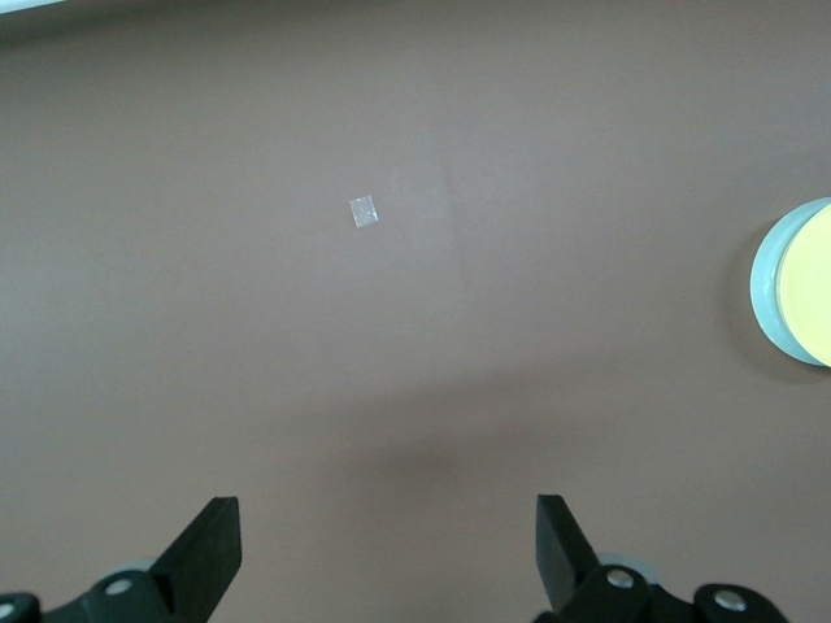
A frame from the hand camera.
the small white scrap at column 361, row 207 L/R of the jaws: Left
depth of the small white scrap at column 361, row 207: 0.545 metres
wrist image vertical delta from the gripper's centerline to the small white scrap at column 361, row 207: 0.147 metres up
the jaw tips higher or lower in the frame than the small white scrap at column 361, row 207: Lower
